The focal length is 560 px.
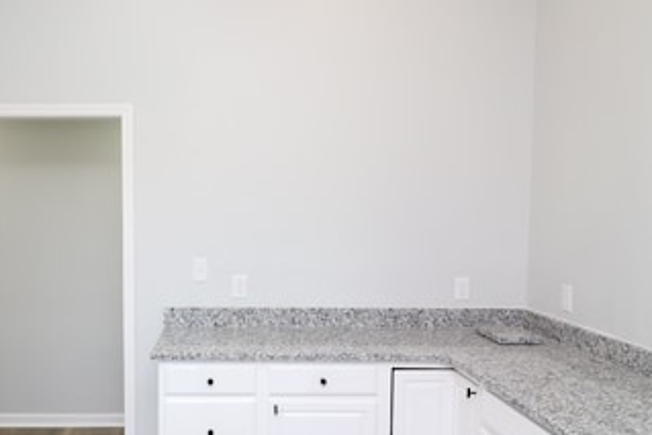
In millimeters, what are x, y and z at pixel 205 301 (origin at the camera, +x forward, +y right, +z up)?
(3017, -684, -470)

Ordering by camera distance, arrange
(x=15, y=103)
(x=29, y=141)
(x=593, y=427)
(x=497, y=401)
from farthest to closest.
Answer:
(x=29, y=141) → (x=15, y=103) → (x=497, y=401) → (x=593, y=427)

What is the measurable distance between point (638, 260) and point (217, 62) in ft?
7.05

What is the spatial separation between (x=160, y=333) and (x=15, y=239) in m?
1.68

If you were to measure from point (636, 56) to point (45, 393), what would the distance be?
404 cm

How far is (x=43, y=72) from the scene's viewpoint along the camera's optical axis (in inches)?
114

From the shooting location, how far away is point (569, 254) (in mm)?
2901

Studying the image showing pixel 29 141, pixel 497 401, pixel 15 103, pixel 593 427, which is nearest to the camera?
pixel 593 427

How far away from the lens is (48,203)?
3855mm

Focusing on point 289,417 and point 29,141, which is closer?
point 289,417

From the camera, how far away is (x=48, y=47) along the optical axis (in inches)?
114

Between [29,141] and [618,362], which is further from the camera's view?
[29,141]

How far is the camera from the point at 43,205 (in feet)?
12.6

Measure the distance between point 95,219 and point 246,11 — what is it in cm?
188

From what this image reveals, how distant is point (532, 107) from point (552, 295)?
40.0 inches

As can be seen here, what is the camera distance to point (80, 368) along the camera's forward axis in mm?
3875

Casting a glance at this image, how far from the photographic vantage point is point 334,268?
3111 millimetres

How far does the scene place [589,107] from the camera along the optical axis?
278 centimetres

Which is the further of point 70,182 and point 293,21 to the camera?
point 70,182

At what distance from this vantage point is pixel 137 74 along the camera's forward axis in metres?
2.96

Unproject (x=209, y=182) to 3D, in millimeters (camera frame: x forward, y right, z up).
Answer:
(3010, -653, 183)

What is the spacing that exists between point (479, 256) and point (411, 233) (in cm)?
39

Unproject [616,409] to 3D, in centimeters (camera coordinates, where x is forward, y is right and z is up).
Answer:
(192, 90, -62)
